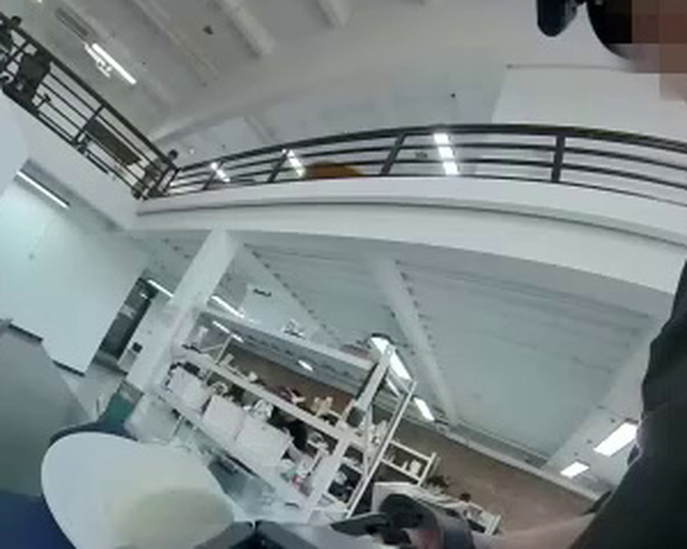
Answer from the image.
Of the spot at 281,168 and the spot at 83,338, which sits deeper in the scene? spot at 83,338
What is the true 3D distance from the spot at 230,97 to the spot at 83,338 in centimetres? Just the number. 497
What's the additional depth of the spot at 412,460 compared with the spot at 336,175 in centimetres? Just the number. 253
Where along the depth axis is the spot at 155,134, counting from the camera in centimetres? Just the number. 653
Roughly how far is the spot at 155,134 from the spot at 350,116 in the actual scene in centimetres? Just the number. 398
